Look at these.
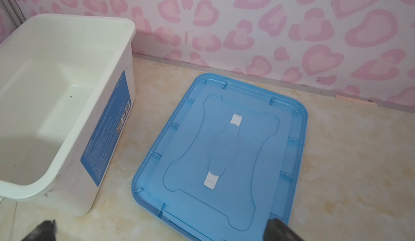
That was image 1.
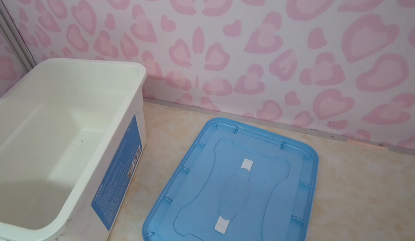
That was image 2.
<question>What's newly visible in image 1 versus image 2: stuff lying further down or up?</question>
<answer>down</answer>
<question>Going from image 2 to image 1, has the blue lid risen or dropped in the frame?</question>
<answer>risen</answer>
